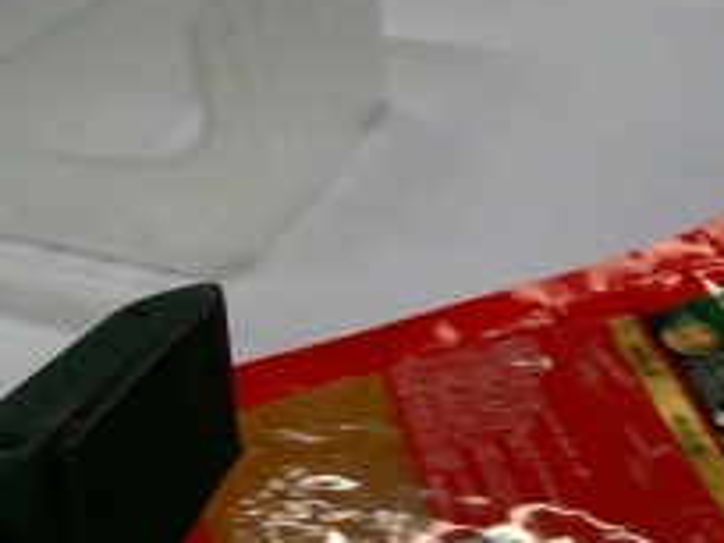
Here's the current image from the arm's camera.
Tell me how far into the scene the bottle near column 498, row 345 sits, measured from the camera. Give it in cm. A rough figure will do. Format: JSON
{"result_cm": null}
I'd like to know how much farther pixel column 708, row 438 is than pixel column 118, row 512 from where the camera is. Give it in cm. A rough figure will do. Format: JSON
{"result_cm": 10}
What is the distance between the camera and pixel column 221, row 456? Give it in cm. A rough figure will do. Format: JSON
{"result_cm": 9}
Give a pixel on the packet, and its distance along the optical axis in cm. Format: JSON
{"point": [580, 523], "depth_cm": 16}
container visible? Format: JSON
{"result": true}
